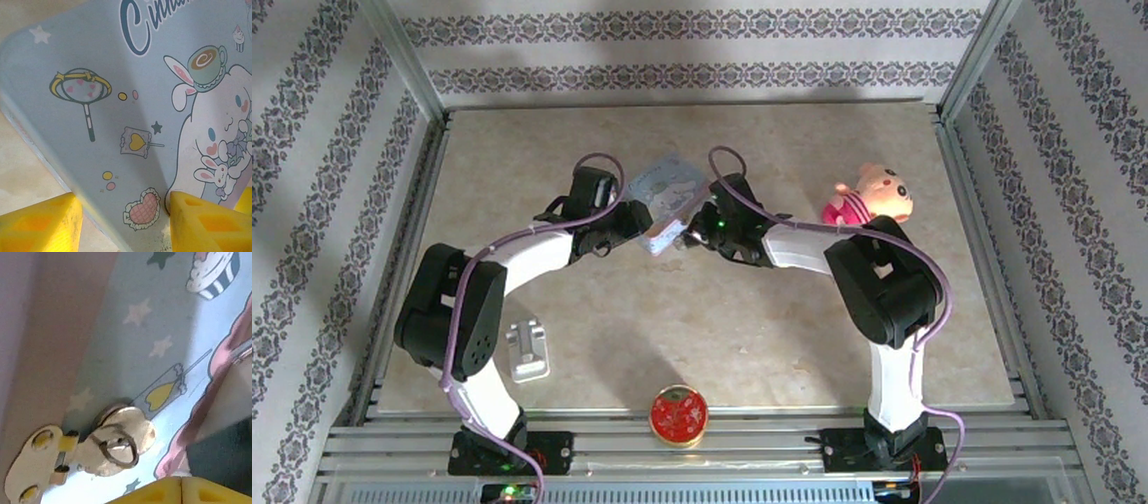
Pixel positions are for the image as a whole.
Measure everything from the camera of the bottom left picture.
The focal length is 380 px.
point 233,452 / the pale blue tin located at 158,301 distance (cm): 5.4
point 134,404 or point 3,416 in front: point 3,416
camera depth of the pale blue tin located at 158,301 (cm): 8.3
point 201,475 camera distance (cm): 11.9
